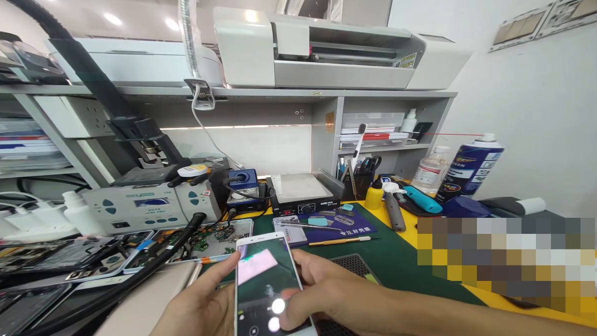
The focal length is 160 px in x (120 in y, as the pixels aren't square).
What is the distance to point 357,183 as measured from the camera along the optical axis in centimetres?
41.6

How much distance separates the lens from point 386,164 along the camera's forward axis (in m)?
0.606

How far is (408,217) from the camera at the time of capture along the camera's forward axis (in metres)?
0.350

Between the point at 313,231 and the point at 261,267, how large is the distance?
14.5 cm

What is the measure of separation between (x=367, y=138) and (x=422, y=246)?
1.039 feet

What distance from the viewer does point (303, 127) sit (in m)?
0.548

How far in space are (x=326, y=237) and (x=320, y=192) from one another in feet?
0.413

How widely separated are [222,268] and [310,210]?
224 mm

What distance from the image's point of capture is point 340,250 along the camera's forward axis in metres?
0.268

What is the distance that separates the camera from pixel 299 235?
11.74 inches

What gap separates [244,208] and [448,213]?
45.2cm

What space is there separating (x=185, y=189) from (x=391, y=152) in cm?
64.1

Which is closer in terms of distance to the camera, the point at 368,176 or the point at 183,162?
the point at 183,162

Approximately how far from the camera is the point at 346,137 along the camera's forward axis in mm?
402

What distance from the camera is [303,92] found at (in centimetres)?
33.4

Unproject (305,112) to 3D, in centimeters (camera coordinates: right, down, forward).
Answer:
(2.3, -23.3, 51.5)

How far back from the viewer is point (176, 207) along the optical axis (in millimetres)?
299

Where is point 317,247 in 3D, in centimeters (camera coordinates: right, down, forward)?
(3.3, 18.6, 27.6)

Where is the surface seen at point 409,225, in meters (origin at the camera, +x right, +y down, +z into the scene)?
(0.230, 0.158, 0.327)
